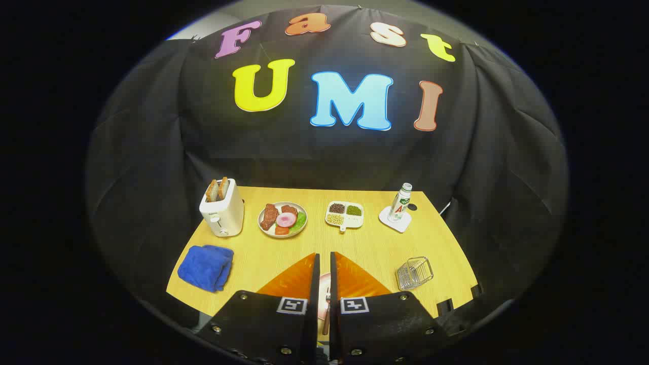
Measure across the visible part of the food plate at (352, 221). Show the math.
Physical span ≈ 16.0 cm
Opposite edges: (324, 215), (363, 218)
Span in pixels = sqrt((363 - 324)^2 + (218 - 215)^2) = 39 px
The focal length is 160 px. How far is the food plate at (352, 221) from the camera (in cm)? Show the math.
Distance from the camera = focal length * physical span / span in pixels = 160 * 16.0 / 39 = 65.6 cm
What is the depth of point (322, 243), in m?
0.547
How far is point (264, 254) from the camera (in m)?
0.468
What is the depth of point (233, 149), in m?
0.676
